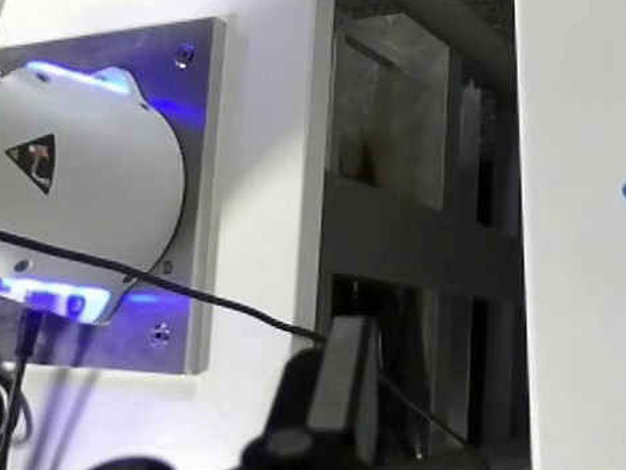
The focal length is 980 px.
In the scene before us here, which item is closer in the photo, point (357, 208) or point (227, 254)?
point (227, 254)

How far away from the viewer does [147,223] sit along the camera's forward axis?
634 mm

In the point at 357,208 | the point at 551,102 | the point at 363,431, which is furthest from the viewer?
the point at 357,208

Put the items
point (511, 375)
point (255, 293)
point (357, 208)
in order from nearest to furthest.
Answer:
point (255, 293) < point (357, 208) < point (511, 375)

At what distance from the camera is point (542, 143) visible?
37.4 centimetres

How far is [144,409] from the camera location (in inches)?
26.42

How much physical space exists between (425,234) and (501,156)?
0.929 feet

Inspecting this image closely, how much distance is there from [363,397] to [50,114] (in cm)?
49.0

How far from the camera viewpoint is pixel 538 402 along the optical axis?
1.187 feet

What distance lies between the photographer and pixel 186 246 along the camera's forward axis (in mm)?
653

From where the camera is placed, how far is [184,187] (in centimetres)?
65.7

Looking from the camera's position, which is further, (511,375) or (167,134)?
(511,375)

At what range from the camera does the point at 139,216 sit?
0.63 meters

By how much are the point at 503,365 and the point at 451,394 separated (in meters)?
0.09

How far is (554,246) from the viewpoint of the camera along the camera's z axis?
36.6 cm

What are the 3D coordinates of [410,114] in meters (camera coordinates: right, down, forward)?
(0.098, -0.120, 0.970)

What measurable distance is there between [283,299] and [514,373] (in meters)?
0.47

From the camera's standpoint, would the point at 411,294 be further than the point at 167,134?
Yes

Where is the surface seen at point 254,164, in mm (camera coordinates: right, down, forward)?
(-36, -45, 646)

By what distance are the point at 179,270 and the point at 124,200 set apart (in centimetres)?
6.1

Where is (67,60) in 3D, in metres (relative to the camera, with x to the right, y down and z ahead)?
(-0.174, -0.126, 0.740)

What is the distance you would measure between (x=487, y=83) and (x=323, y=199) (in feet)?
1.30

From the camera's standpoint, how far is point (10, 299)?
2.255 ft
